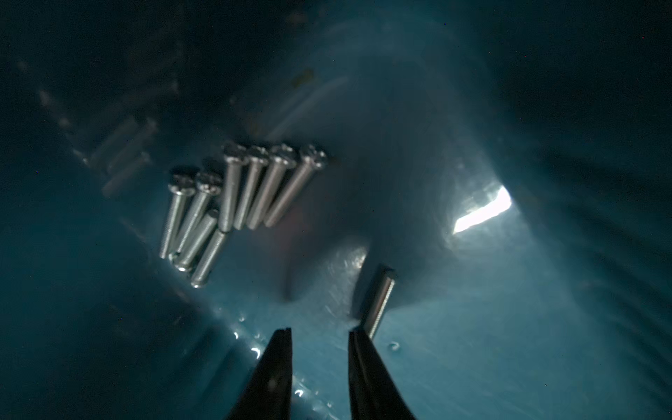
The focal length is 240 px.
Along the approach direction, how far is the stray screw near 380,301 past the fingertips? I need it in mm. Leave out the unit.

11

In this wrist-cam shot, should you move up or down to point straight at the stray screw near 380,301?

up

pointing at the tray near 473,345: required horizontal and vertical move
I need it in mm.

right: 61 and down: 5

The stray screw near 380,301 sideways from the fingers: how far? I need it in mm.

right: 22

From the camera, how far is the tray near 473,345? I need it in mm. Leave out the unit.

101

